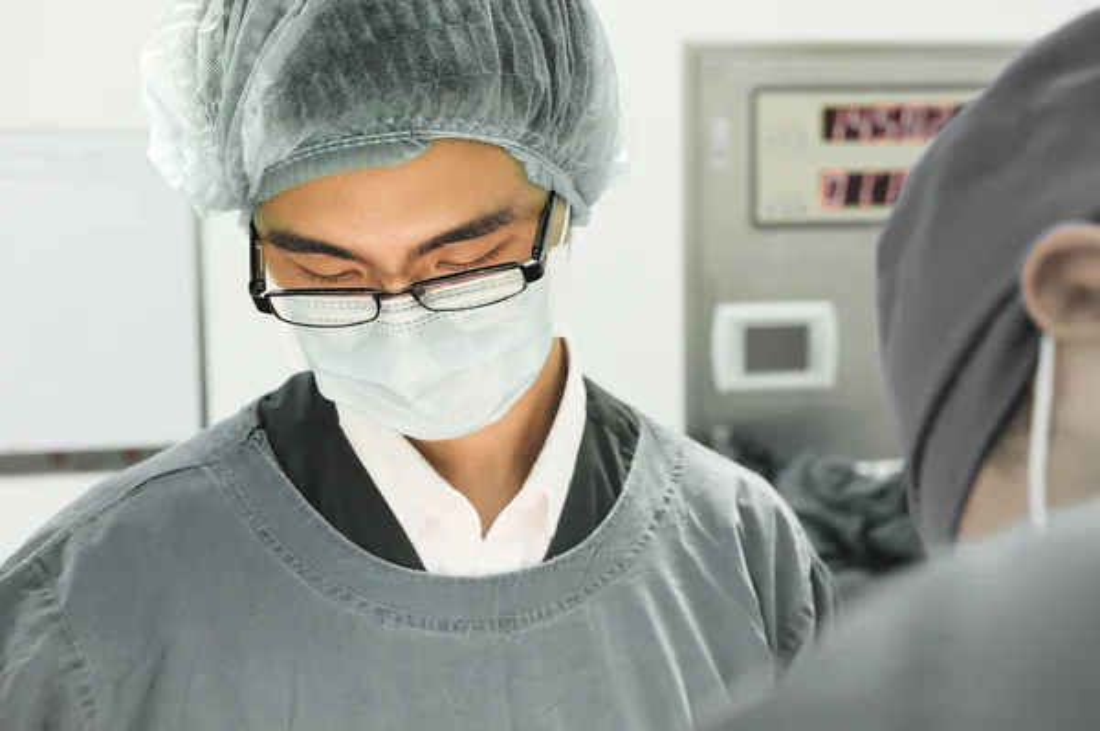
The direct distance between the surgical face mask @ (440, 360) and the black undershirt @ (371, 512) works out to 8.4cm.
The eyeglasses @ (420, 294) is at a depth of 79.2cm.
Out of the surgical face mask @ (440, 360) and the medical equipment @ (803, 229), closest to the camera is the surgical face mask.
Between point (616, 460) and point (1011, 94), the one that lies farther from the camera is point (616, 460).
